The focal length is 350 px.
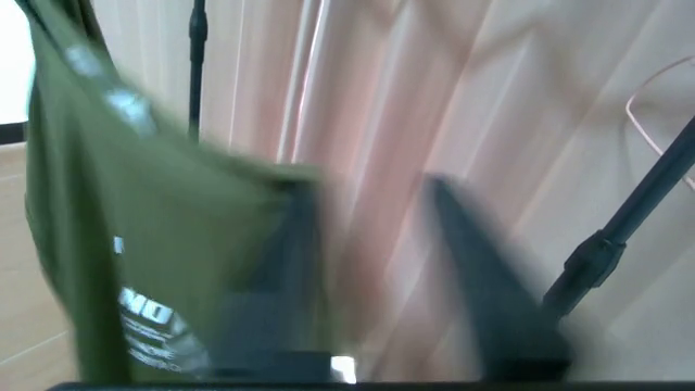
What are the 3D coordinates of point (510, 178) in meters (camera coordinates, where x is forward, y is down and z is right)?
(0.558, -0.029, 0.264)

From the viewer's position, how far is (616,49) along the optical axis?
42.1 cm

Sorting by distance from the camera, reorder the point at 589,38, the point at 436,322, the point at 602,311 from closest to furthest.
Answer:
1. the point at 589,38
2. the point at 602,311
3. the point at 436,322

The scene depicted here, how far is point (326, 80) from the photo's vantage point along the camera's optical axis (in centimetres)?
63.1

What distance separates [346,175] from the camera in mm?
754

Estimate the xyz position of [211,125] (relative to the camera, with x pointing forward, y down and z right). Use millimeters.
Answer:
(926, -189, -352)

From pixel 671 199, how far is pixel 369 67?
479 mm

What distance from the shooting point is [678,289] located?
48.8 centimetres

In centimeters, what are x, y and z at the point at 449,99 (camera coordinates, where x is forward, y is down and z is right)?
(54.3, -15.1, 16.1)

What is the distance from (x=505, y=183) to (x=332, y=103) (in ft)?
1.09

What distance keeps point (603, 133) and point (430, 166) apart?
0.25m

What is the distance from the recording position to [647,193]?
277 millimetres

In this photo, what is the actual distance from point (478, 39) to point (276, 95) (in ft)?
1.35

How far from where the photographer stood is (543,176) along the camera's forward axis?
52.7cm

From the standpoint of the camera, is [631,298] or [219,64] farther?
[219,64]

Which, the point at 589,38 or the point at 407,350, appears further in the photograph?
the point at 407,350

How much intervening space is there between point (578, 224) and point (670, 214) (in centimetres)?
10.5

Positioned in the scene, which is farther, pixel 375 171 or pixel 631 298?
pixel 375 171

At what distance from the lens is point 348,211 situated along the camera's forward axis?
792 millimetres

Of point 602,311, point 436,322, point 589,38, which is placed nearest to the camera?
point 589,38

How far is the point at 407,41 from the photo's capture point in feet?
1.84

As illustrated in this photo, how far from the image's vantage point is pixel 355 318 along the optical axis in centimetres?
90.2

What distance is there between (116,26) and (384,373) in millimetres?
1175
